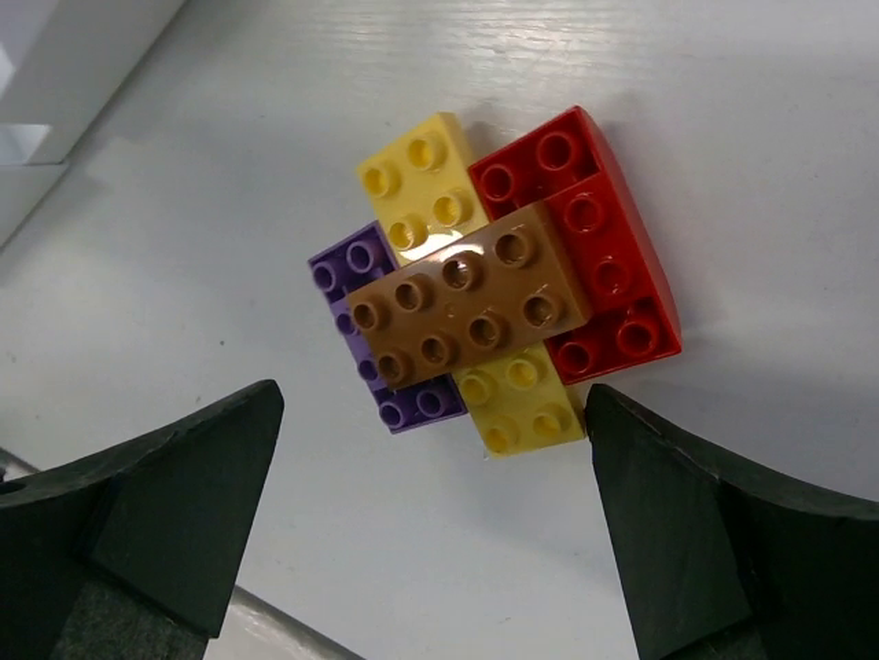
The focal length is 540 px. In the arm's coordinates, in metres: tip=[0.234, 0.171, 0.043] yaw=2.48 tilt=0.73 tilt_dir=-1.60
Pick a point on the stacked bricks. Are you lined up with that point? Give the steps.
Stacked bricks: at (467, 310)
Spot straight below the gripper: (438, 389)
Error right in the picture ≈ 0.010 m
Error up in the picture ≈ 0.026 m
Picture right, in the arm's axes = (cos(yaw), sin(yaw)) = (cos(2.48), sin(2.48)) = (-0.789, 0.614)
Picture up, in the arm's axes = (-sin(yaw), cos(yaw)) = (-0.614, -0.789)
Move = error right · picture right + error up · picture up = 0.010 · (-0.789, 0.614) + 0.026 · (-0.614, -0.789) = (-0.024, -0.014) m
New position = tip + move = (0.234, 0.171) + (-0.024, -0.014) = (0.210, 0.157) m
Length of the move = √((-0.024)² + (-0.014)²) = 0.028 m
Lined up (within 0.02 m)? 0.028 ≥ 0.02, so no
